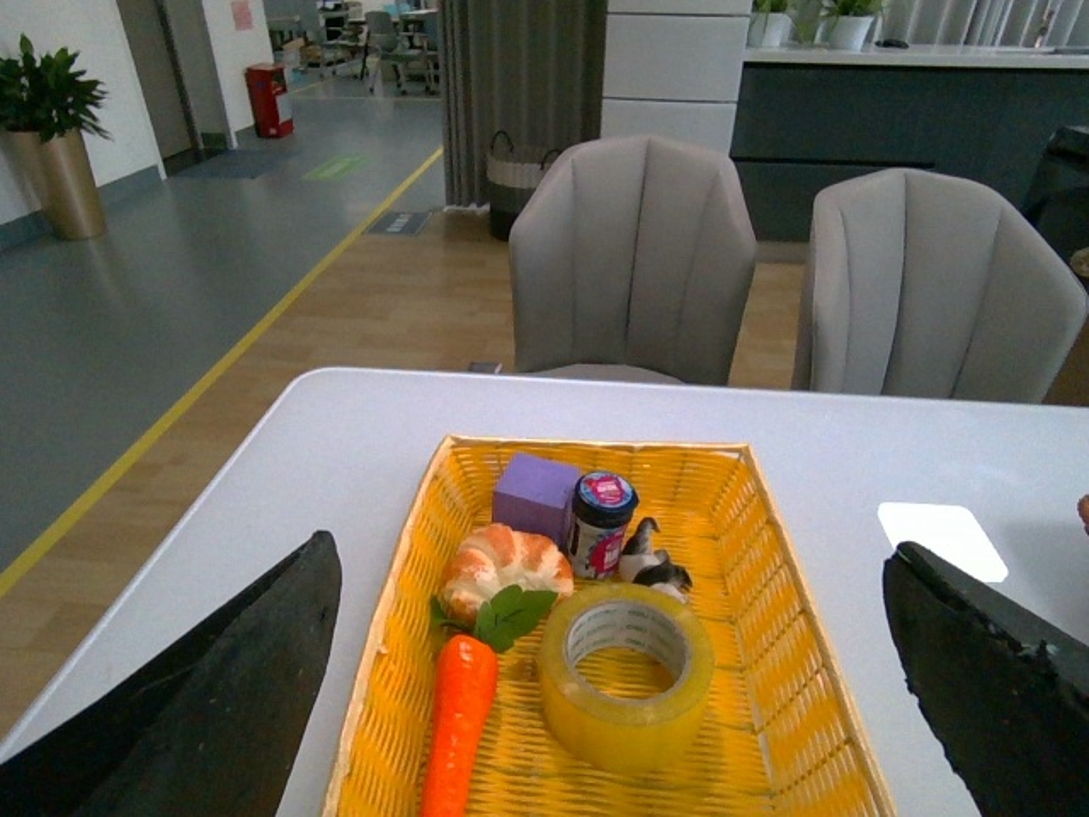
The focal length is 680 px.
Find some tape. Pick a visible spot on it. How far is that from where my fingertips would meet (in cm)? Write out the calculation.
Where the fingertips would meet: pixel (603, 561), depth ≈ 10.2 cm
Tape: pixel (625, 736), depth ≈ 39.0 cm
Forward = object depth - fingertip depth = 39.0 - 10.2 = 28.8 cm
Right of the fingertips ≈ 3.8 cm
Down from the fingertips ≈ 16.2 cm
Distance = √(forward² + right² + down²) = √(28.8² + 3.8² + 16.2²) = 33.3 cm
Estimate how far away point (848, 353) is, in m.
1.051
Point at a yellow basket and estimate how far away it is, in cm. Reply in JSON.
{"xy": [780, 748], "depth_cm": 41.6}
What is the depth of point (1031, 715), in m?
0.073
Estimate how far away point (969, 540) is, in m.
0.609
